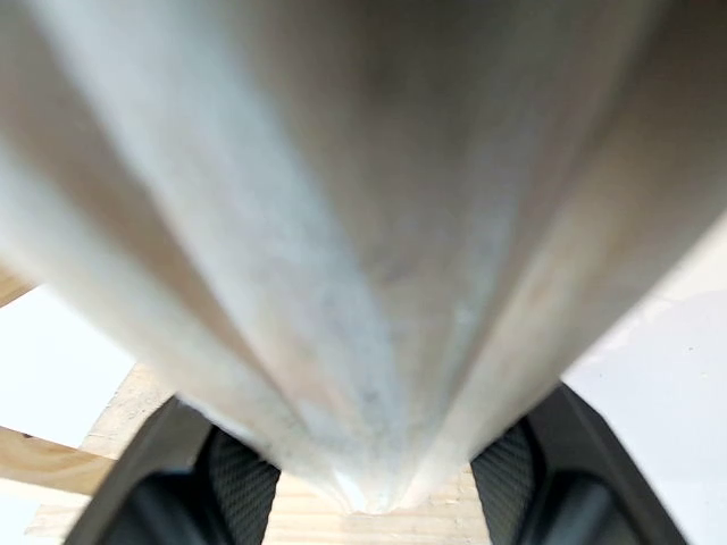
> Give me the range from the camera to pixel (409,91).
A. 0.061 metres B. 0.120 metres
A. 0.061 metres
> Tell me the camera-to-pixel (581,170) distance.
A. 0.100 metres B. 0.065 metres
B. 0.065 metres
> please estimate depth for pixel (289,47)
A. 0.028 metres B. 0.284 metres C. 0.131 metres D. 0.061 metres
D. 0.061 metres
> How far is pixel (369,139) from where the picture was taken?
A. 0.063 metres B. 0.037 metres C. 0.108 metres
A. 0.063 metres
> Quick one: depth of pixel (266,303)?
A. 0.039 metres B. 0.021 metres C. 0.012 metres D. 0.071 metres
D. 0.071 metres
